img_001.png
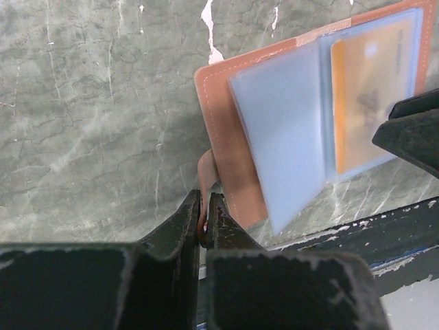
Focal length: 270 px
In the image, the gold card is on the right.
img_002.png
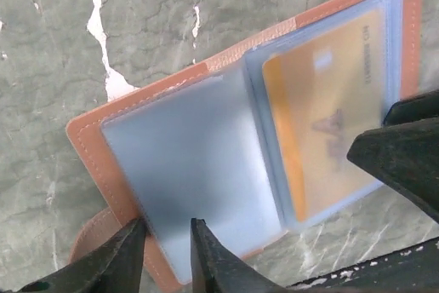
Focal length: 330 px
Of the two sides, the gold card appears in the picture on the right.
